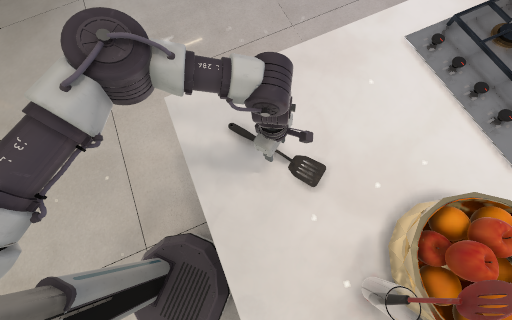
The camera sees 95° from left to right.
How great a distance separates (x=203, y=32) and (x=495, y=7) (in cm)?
190.5

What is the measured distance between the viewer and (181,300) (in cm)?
120.8

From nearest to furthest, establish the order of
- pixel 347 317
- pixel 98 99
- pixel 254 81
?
pixel 98 99, pixel 254 81, pixel 347 317

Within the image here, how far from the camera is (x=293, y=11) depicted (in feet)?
6.826

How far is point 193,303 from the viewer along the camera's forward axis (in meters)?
1.200

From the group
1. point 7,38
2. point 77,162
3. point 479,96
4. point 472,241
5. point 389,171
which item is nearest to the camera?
point 472,241

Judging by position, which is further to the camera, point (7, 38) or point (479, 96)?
point (7, 38)

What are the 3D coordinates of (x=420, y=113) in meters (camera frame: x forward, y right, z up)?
(0.734, 0.512, 0.145)

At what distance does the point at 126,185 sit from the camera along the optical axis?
1.685m

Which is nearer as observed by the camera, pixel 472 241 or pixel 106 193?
pixel 472 241

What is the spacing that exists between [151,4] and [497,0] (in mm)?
2476

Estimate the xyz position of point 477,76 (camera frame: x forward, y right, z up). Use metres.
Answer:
(0.751, 0.705, 0.266)

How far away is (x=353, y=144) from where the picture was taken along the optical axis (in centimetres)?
71.7

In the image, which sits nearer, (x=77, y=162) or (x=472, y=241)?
(x=472, y=241)

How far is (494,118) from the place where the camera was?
2.311 ft

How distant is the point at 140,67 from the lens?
0.962 feet

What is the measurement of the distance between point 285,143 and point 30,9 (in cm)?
313.0

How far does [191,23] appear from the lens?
2116mm

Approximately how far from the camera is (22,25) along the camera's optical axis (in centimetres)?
224.8

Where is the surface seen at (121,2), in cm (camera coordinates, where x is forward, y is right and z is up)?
(225.6, -128.7, 150.7)

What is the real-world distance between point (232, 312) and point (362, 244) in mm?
1109

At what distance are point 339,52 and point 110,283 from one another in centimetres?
110.7

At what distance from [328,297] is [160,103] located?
1.780m
